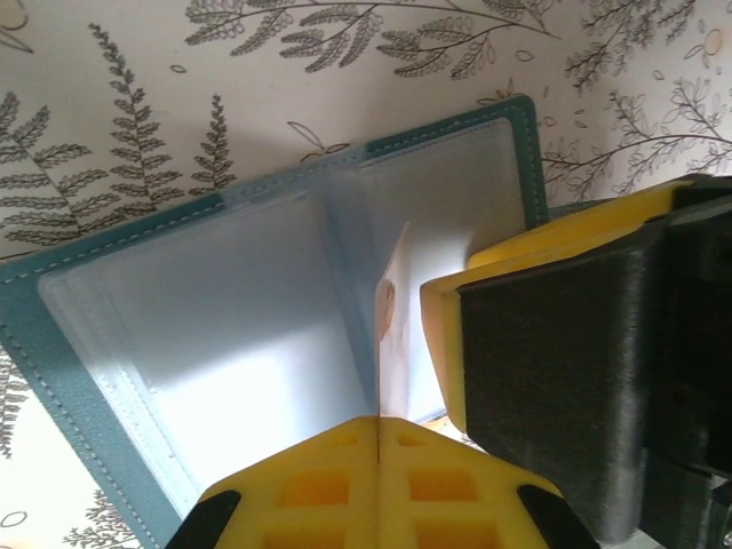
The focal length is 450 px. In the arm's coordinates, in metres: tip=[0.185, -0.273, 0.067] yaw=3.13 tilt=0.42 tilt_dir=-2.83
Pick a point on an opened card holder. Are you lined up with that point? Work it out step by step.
Opened card holder: pixel (229, 332)
Spot straight below the gripper: (309, 335)
Offset right in the picture: about -0.024 m
Offset up in the picture: about 0.006 m
Picture right, in the arm's axes = (cos(yaw), sin(yaw)) = (cos(3.13), sin(3.13)) = (-1.000, 0.012)
Picture up, in the arm's axes = (-sin(yaw), cos(yaw)) = (-0.012, -1.000)
Move = offset right * picture right + offset up * picture up = -0.024 * (-1.000, 0.012) + 0.006 * (-0.012, -1.000) = (0.024, -0.006) m
New position = tip + move = (0.185, -0.273) + (0.024, -0.006) = (0.209, -0.279) m
Length of the move = sqrt(0.024^2 + (-0.006)^2) = 0.025 m
Lined up (within 0.02 m)? 0.025 >= 0.02, so no
